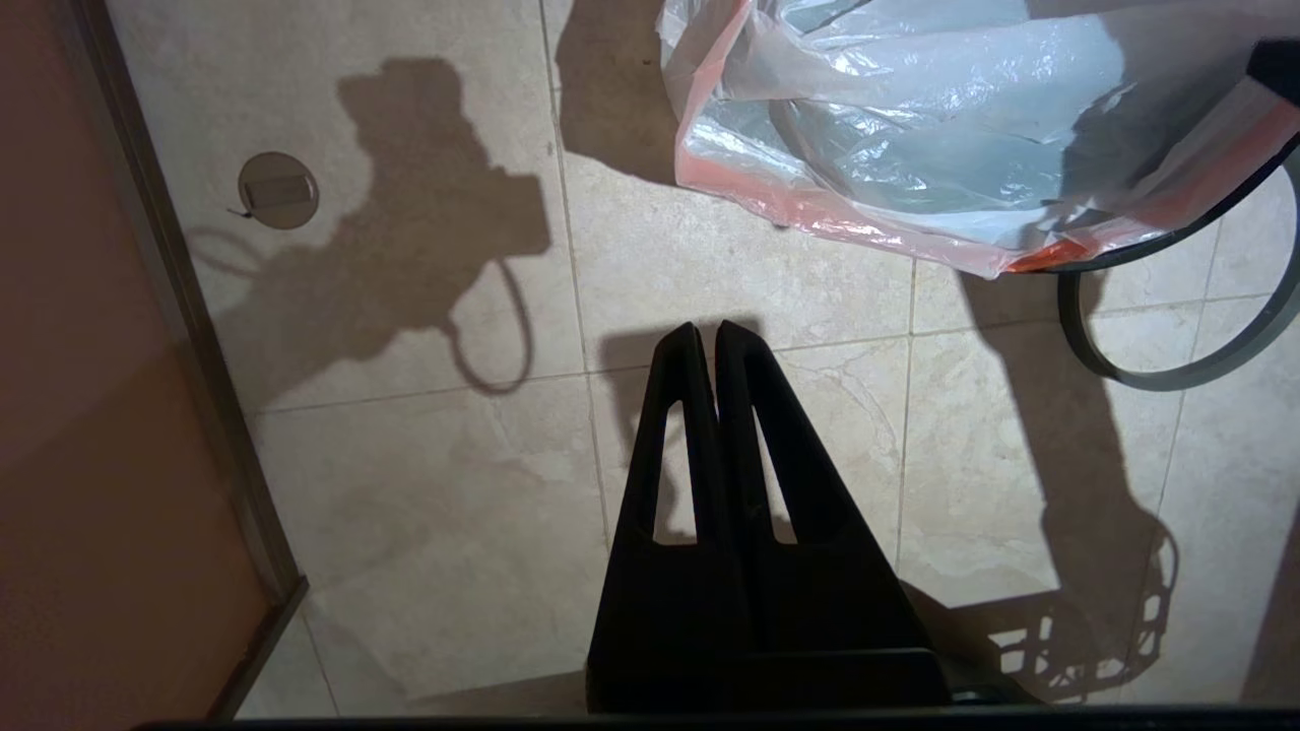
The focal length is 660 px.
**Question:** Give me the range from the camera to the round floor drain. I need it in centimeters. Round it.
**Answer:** 52 centimeters.

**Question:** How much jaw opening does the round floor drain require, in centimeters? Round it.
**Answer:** 6 centimeters.

